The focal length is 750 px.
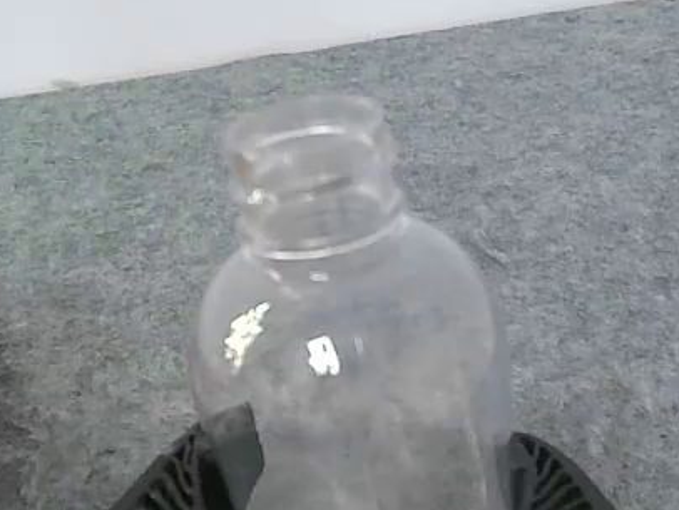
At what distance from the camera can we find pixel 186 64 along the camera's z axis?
503mm

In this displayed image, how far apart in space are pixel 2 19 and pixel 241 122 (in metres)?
0.150

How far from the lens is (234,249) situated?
369 mm

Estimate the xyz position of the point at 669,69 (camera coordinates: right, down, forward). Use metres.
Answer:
(0.213, -0.120, 0.477)

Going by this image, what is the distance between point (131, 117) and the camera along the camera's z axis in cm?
46.4

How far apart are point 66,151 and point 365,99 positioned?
17.4 centimetres

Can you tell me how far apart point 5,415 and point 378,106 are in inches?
10.48

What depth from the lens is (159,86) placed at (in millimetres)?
491

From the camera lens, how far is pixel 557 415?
0.291m

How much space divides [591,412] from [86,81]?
0.372 metres

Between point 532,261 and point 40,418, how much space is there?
22.4cm

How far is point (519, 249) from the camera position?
363 mm

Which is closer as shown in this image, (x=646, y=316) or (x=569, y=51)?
(x=646, y=316)

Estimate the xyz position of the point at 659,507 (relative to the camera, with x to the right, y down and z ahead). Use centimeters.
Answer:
(11.5, 9.1, 26.0)

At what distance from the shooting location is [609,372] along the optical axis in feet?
1.001

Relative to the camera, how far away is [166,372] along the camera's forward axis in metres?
0.320

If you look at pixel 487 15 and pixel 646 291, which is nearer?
pixel 646 291

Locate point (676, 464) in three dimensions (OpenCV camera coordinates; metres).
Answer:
(0.126, 0.079, 0.272)

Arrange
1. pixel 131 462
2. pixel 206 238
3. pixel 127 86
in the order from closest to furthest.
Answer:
pixel 131 462 < pixel 206 238 < pixel 127 86

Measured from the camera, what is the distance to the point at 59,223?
1.299 ft

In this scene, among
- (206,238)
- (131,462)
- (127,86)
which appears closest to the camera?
(131,462)

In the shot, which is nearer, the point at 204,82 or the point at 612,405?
the point at 612,405

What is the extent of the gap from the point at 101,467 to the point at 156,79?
0.928 ft
